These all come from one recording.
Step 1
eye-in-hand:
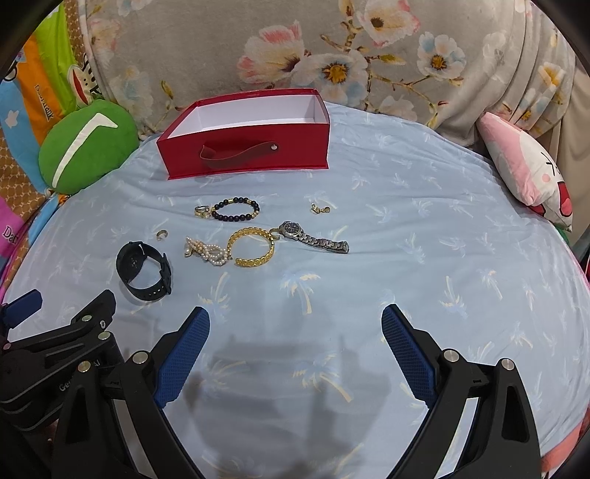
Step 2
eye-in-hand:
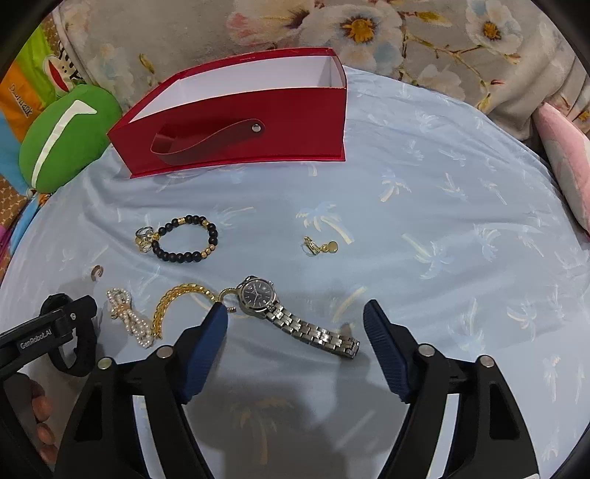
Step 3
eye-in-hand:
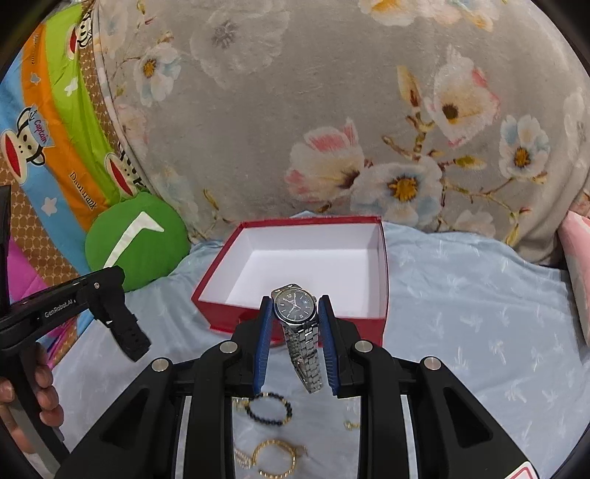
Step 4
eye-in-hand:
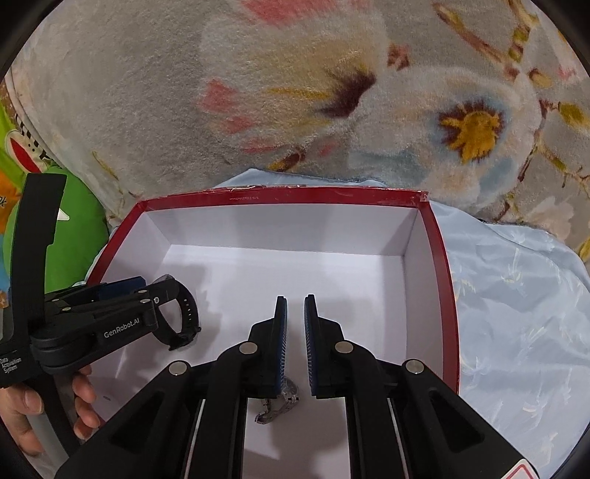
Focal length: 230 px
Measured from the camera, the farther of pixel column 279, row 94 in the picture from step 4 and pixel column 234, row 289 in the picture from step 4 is pixel column 234, row 289 in the picture from step 4.
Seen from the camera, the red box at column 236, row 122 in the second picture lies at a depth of 21 cm.
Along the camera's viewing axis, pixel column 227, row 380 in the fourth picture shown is 6 cm out.
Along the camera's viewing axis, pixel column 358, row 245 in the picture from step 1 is 27 cm out.
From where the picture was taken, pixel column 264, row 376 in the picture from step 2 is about 12 cm away.
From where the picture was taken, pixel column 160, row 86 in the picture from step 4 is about 15 cm away.
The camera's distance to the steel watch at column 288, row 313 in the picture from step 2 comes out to 15 cm.
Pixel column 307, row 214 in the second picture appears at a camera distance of 20 cm.
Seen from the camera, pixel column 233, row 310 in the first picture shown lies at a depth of 21 cm.
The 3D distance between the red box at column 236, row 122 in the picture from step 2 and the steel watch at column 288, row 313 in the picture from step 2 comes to 20 cm.
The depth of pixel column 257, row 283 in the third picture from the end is 15 cm.
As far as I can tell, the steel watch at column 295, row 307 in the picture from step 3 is 12 cm from the camera.
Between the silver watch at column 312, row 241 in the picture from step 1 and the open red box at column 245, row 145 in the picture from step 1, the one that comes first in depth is the silver watch.
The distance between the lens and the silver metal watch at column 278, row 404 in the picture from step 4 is 15 cm.
